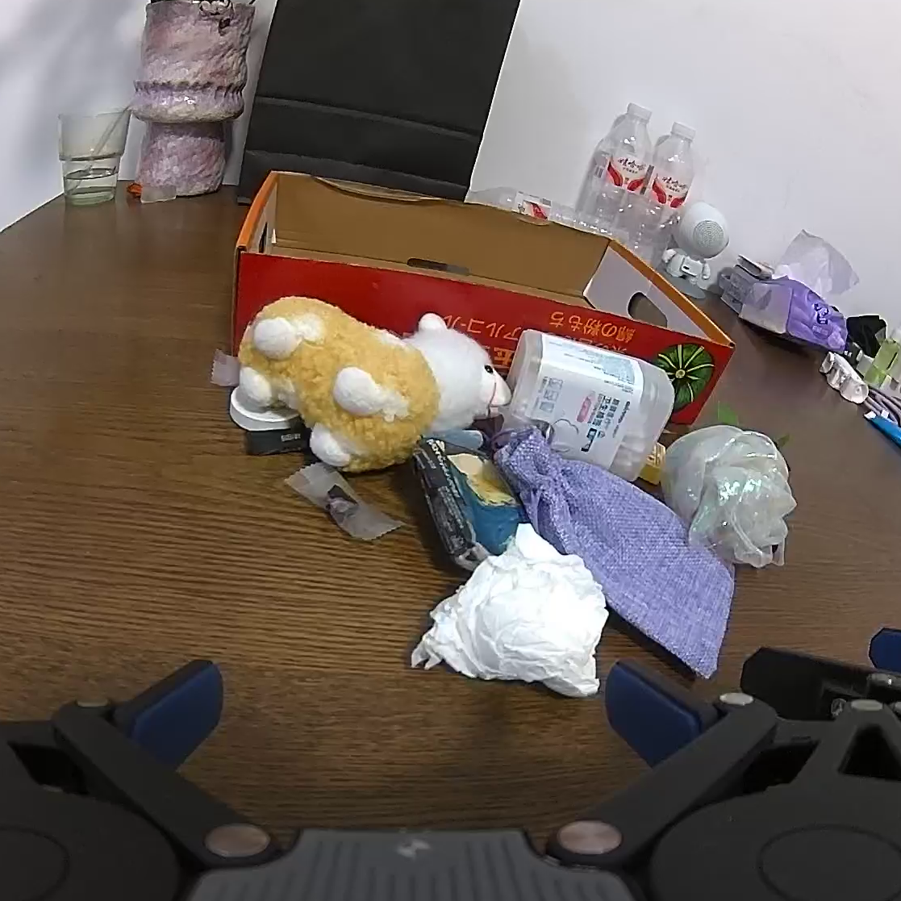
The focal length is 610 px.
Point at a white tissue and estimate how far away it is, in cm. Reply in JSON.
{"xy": [530, 615], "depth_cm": 20.9}
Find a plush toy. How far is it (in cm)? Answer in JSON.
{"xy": [369, 390], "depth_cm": 25.0}
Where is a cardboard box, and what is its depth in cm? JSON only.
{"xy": [471, 262], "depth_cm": 54.0}
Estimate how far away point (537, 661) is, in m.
0.206
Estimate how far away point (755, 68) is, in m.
0.576
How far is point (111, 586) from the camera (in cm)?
21.1
